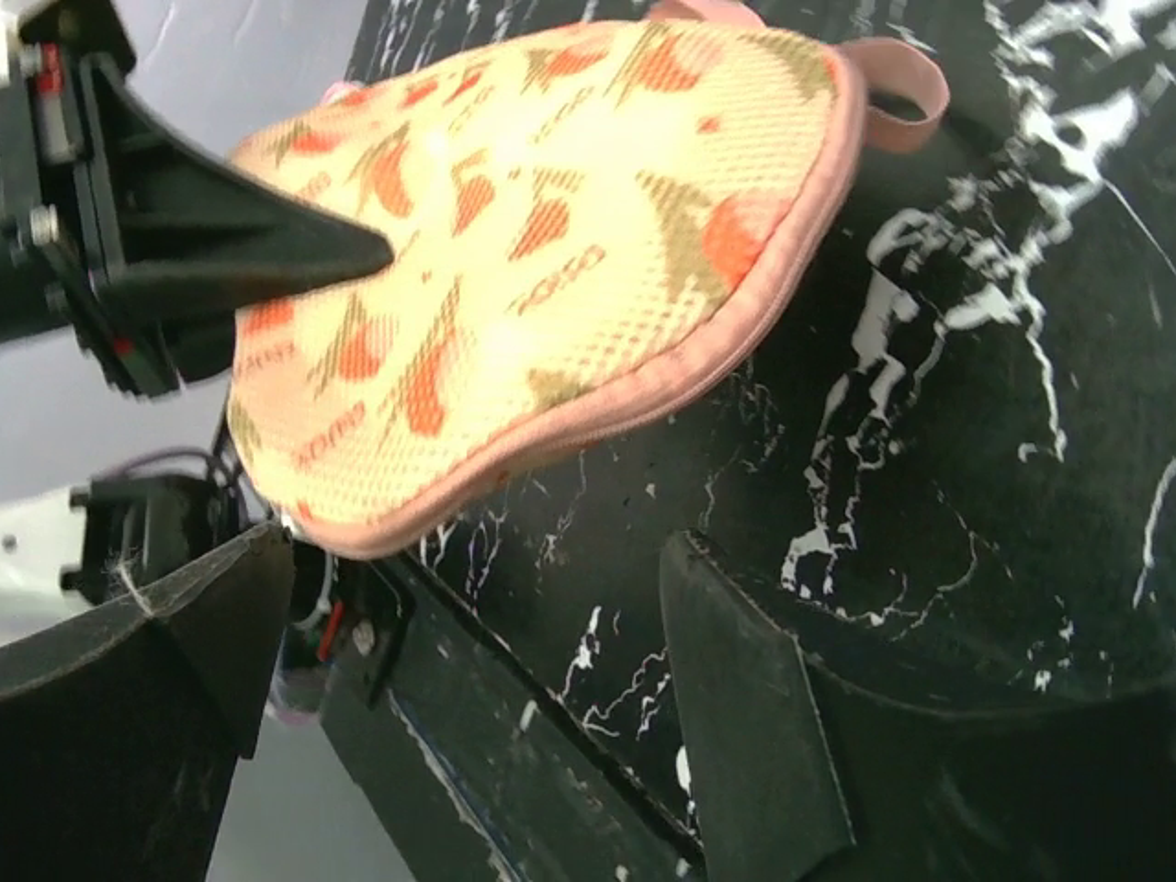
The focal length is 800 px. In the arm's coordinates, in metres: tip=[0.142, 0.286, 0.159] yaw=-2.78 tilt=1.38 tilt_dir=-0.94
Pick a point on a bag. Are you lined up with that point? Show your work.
Bag: pixel (541, 239)
Spot straight below the gripper: (882, 614)
Error right in the picture: about 0.005 m, after correcting for the viewing angle (in raw pixels, the point is left of the landing spot)
Error up in the picture: about 0.071 m
Picture right, in the arm's axes = (cos(yaw), sin(yaw)) = (cos(-2.78), sin(-2.78)) = (-0.935, -0.354)
Picture up, in the arm's axes = (-sin(yaw), cos(yaw)) = (0.354, -0.935)
Move = error right * picture right + error up * picture up = 0.005 * (-0.935, -0.354) + 0.071 * (0.354, -0.935) = (0.020, -0.068) m
Target = tip + move = (0.142, 0.286) + (0.020, -0.068) = (0.162, 0.218) m
Distance to move = sqrt(0.020^2 + (-0.068)^2) = 0.071 m
Lined up (within 0.02 m)? 0.071 >= 0.02, so no
